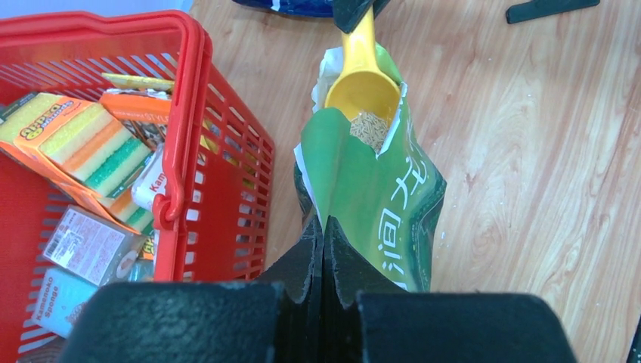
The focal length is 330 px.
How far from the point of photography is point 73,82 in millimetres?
345

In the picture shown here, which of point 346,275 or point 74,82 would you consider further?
point 74,82

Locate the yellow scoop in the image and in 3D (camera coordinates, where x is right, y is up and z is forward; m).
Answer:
(363, 82), at (0.024, 0.067, 0.215)

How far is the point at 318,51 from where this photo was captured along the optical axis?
47.6cm

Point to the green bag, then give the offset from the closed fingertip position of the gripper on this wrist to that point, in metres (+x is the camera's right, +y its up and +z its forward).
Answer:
(370, 181), offset (0.026, 0.019, 0.033)

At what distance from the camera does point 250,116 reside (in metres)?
0.36

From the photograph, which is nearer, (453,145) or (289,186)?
(453,145)

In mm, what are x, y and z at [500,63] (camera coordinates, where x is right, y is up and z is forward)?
(222, 154, 413)

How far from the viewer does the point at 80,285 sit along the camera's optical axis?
38.2 cm

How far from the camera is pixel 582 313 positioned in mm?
355

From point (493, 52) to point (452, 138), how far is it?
125 mm

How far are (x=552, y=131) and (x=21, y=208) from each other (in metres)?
0.64

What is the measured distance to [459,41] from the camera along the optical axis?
1.410ft

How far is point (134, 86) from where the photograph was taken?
0.32 m

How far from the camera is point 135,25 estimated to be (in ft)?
0.81

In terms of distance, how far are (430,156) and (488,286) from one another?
17.1 cm

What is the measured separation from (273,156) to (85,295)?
0.28 metres

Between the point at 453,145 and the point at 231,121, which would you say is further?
the point at 453,145

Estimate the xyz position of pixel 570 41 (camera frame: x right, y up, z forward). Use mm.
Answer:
(300, 177, 398)
